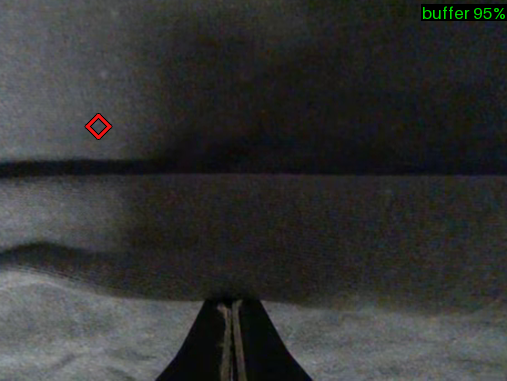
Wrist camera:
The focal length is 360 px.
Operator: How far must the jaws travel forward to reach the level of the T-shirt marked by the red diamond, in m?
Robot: 0.018
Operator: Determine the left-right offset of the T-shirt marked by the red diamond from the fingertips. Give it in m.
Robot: left: 0.033
